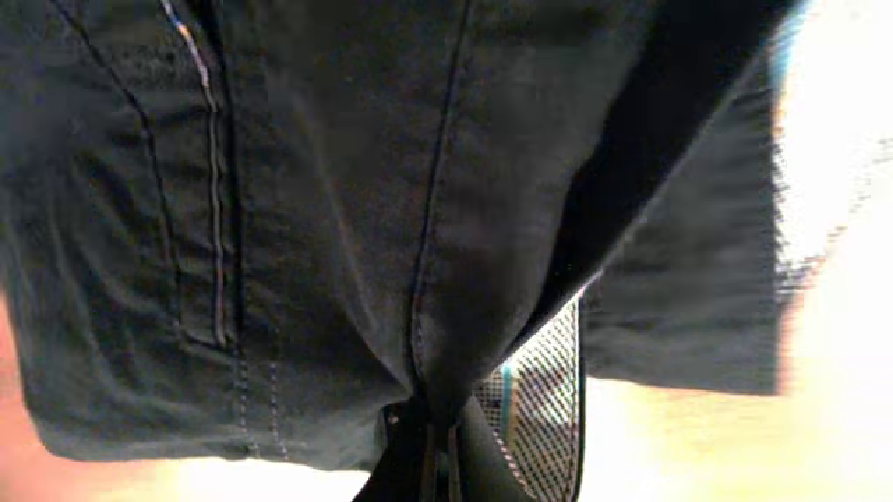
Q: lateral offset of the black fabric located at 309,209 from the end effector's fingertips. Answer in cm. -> 4.3 cm to the left
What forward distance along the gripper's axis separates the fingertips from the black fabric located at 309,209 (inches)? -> 2.4 in
